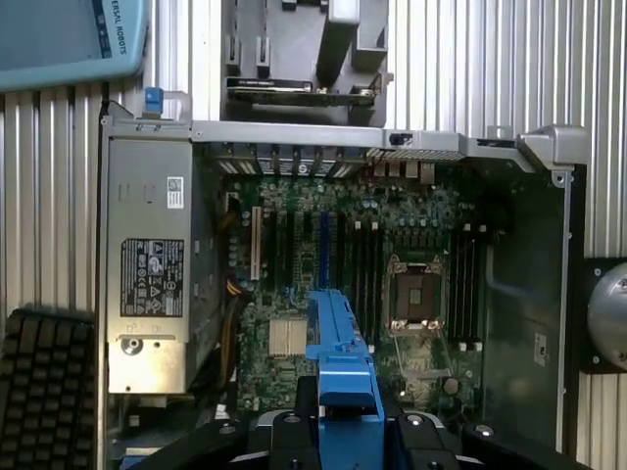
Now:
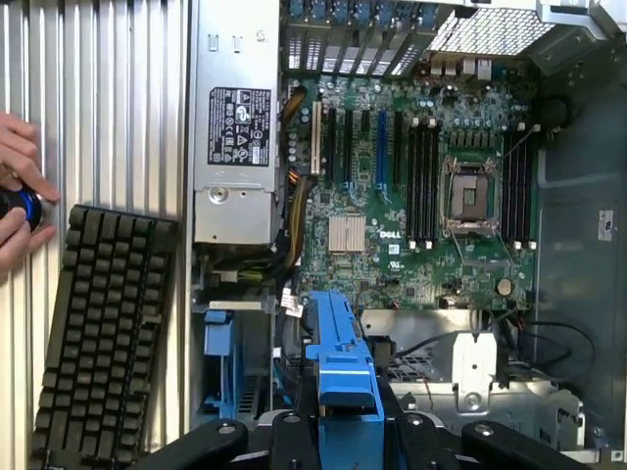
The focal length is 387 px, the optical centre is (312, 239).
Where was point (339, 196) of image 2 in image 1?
[281, 298]
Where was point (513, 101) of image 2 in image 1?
[461, 198]
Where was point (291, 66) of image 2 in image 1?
[229, 172]
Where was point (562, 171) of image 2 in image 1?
[507, 276]
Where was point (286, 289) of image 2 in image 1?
[220, 405]
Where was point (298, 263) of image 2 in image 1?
[232, 379]
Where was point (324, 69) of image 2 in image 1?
[265, 172]
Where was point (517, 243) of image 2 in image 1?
[463, 345]
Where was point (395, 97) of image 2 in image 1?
[339, 197]
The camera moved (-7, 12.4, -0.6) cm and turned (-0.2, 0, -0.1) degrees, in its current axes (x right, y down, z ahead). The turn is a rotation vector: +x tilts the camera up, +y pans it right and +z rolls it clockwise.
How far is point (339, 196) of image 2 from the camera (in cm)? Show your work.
In image 1: (281, 298)
Lens distortion: small
Corrected for the turn = (281, 298) rotated by (0.2, 0, 0.1) degrees = (281, 297)
Shift in y = 297 − 196 = 101 px
Pixels from centre = 297 − 239 = 58 px
Depth = (focal length × move down − pixels from centre × move ahead) / shift = (387 × 12.4 − 58 × (-0.6)) / 101 = (4798.8 − (-34.8)) / 101 = 4833.6 / 101 = 47.9 cm
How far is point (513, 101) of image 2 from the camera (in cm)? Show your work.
In image 1: (461, 198)
Lens distortion: small
Corrected for the turn = (461, 198) rotated by (0.2, 0, 0.1) degrees = (461, 197)
Shift in y = 197 − 101 = 96 px
Pixels from centre = 197 − 239 = -42 px
Depth = (focal length × move down − pixels from centre × move ahead) / shift = (387 × 12.4 − (-42) × (-0.6)) / 96 = (4798.8 − 25.2) / 96 = 4773.6 / 96 = 49.7 cm
